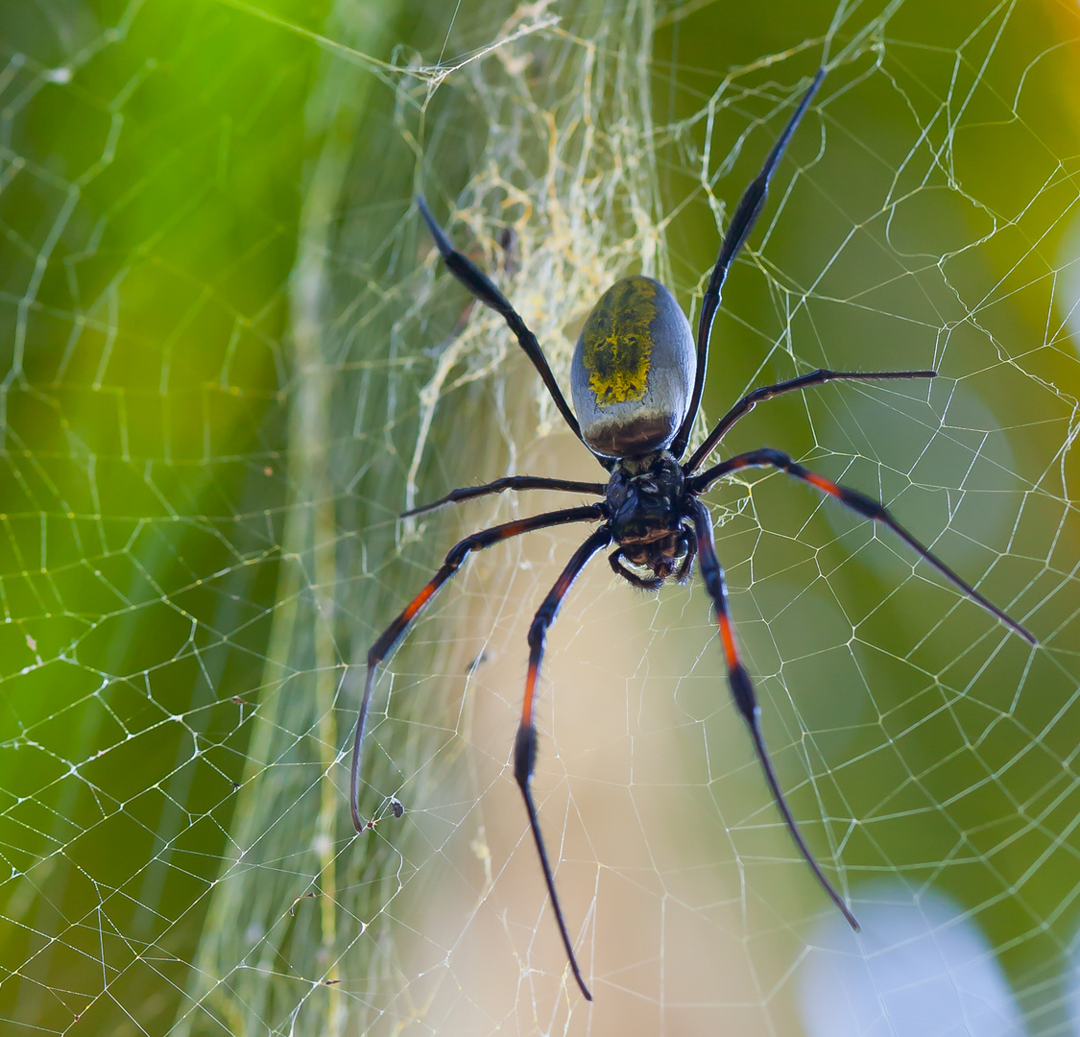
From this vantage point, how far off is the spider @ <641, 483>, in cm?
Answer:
About 10.2 cm
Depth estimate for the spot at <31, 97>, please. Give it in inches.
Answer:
About 3.4 in
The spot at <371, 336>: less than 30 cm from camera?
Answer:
Yep
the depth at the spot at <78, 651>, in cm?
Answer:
About 8.6 cm
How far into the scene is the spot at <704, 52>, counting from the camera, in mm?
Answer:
About 128 mm
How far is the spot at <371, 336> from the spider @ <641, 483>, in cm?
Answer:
About 6.0 cm
